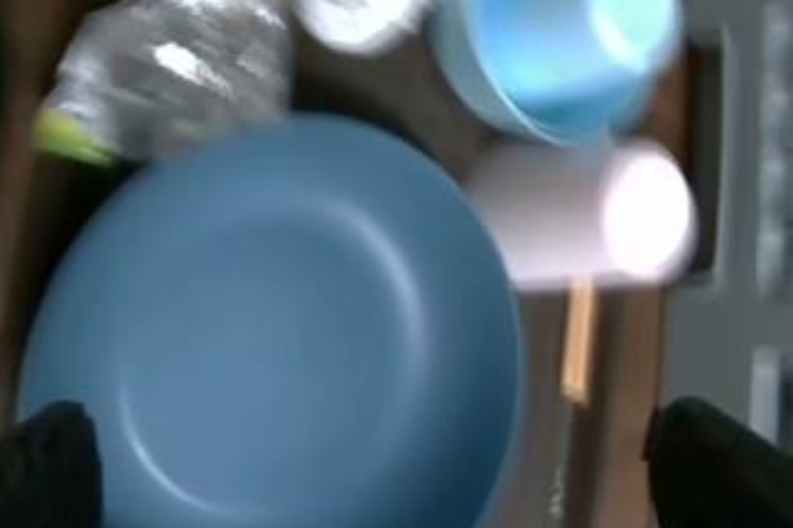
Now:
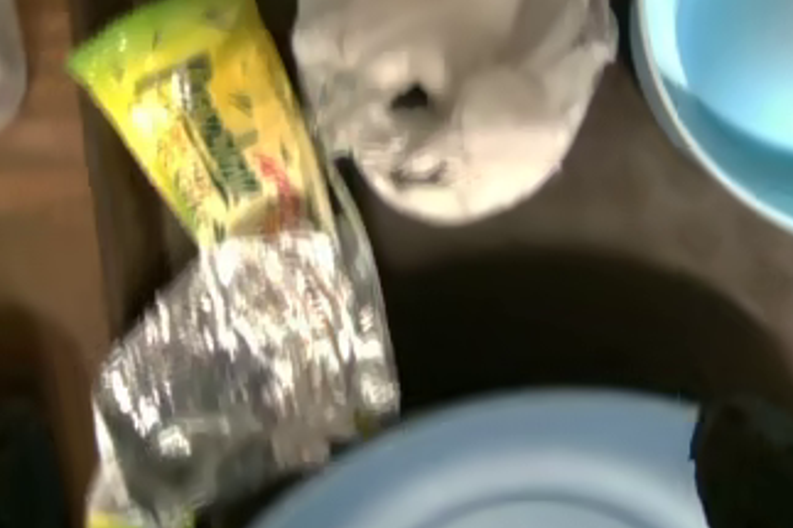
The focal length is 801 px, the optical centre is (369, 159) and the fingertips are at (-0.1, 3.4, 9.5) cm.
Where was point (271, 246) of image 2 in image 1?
out of view
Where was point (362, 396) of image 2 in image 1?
[265, 112]
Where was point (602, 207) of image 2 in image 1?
[388, 83]
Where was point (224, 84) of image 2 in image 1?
out of view
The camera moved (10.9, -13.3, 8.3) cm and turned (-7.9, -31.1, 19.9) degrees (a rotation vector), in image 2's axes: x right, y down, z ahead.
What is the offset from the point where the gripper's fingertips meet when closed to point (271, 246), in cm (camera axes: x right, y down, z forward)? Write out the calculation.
Match in image 1: out of view, so can't triangulate
Depth ~ 21.3 cm
Right of the camera = (x - centre x) * depth / focal length = (271 - 369) * 21.3 / 801 = -2.6 cm
Down from the camera = (y - centre y) * depth / focal length = (246 - 159) * 21.3 / 801 = 2.3 cm
Offset = (right, down, depth) - fingertips = (-2.6, 2.3, 21.3) - (-0.1, 3.4, 9.5) = (-2.5, -1.1, 11.8) cm
Between the fingers? no
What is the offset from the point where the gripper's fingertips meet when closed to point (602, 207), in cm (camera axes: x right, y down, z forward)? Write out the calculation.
Match in image 1: (388, 83)
Lens distortion: small
Without the rotation = (388, 83) rotated by (7.9, 31.1, -19.9) degrees = (817, -143)
Disparity in y = -143 - 207 = -350 px
Pixels from centre = -143 - 159 = -302 px
Depth = (focal length * move down - pixels from centre * move ahead) / disparity = (801 * (-13.3) - (-302) * 8.3) / (-350) = (-10653.3 - (-2506.6)) / (-350) = -8146.7 / (-350) = 23.3 cm
Right of the camera = (x - centre x) * depth / focal length = (602 - 369) * 23.3 / 801 = 6.8 cm
Down from the camera = (y - centre y) * depth / focal length = (207 - 159) * 23.3 / 801 = 1.4 cm
Offset = (right, down, depth) - fingertips = (6.8, 1.4, 23.3) - (-0.1, 3.4, 9.5) = (6.9, -2.0, 13.8) cm
Between the fingers? no
